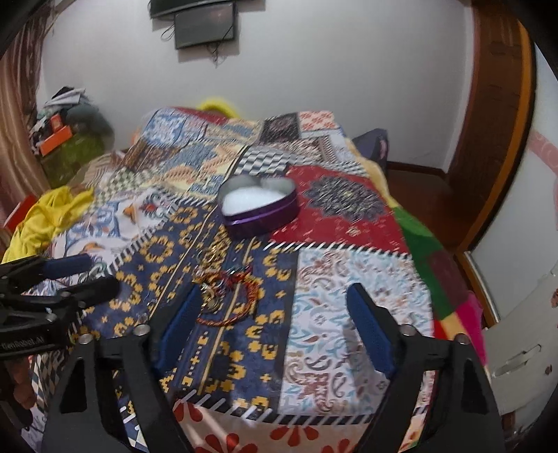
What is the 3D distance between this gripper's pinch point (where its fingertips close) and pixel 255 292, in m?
0.056

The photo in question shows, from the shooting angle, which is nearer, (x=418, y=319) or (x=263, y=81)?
(x=418, y=319)

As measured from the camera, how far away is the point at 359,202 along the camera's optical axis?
0.268 m

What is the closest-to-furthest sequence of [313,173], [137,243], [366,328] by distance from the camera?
[366,328], [137,243], [313,173]

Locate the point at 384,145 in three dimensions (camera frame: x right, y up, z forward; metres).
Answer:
(0.737, 0.563, 1.206)

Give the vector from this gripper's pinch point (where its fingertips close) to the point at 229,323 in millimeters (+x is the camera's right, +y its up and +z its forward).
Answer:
(-35, -37, 28)

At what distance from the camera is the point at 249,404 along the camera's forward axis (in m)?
0.104

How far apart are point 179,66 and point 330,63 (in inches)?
39.62

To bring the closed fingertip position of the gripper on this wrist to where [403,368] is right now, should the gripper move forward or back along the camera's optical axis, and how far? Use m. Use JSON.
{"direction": "back", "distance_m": 0.079}

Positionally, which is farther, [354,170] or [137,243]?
[354,170]

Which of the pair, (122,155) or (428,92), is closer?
(122,155)

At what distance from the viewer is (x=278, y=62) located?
42.10 inches

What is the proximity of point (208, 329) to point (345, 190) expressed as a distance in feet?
0.813

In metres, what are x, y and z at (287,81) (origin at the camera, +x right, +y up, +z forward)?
(0.101, 0.975, 1.164)

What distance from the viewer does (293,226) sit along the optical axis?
244 mm

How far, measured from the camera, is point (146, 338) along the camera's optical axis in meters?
0.062

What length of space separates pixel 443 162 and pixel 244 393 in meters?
2.320

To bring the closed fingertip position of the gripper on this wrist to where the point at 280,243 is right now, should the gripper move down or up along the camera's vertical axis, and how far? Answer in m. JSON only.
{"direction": "up", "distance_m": 0.023}

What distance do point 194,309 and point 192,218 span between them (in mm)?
205

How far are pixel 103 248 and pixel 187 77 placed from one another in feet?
4.696

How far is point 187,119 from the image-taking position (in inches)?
24.10

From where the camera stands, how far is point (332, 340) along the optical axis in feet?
0.452

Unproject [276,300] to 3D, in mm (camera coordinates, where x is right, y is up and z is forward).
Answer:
(3, -58, 173)

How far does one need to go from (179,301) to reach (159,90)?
163.8cm

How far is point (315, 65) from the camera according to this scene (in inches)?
42.38

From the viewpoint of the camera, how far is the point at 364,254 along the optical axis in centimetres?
19.7

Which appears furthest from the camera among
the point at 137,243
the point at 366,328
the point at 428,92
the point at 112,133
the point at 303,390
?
the point at 112,133
